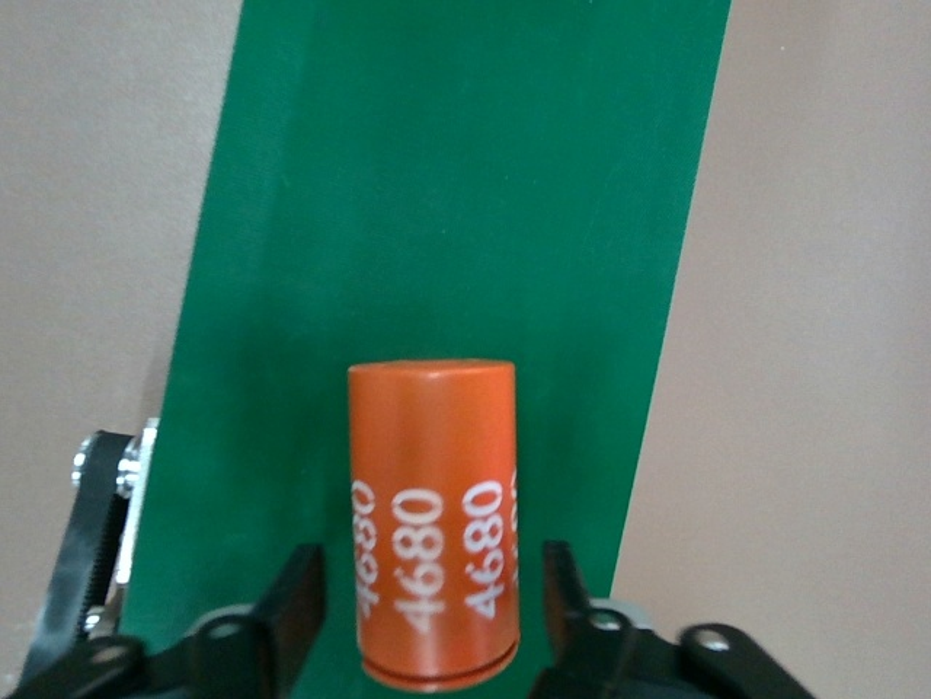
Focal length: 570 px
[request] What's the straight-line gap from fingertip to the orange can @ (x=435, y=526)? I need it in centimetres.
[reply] About 4.6 centimetres
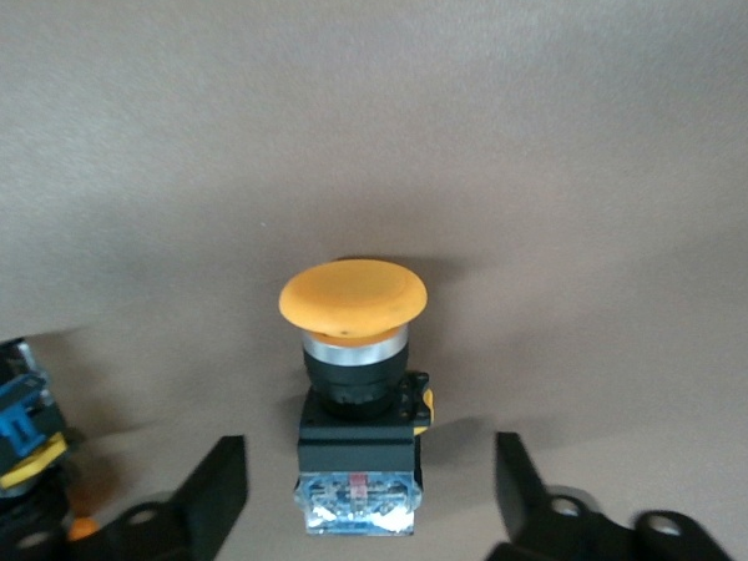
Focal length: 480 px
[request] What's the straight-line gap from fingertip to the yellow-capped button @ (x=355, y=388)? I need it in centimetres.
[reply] About 4.9 centimetres
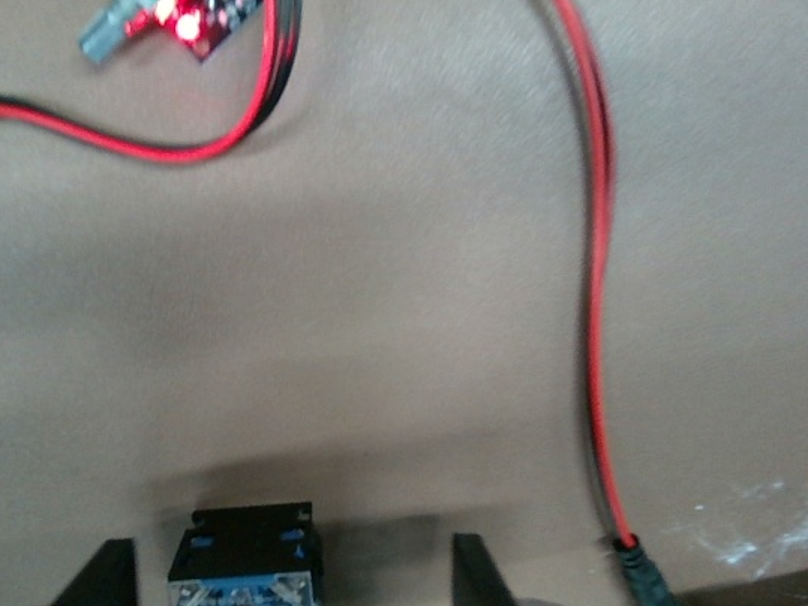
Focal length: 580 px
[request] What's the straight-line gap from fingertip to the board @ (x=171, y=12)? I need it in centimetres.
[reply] About 13.7 centimetres
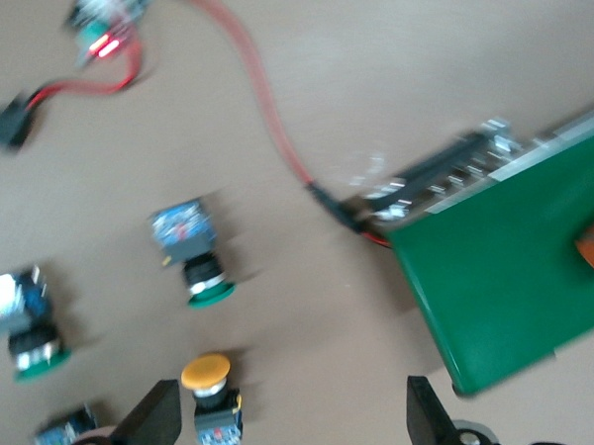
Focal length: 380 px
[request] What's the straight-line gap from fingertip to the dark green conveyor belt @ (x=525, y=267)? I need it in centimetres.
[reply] About 19.6 centimetres
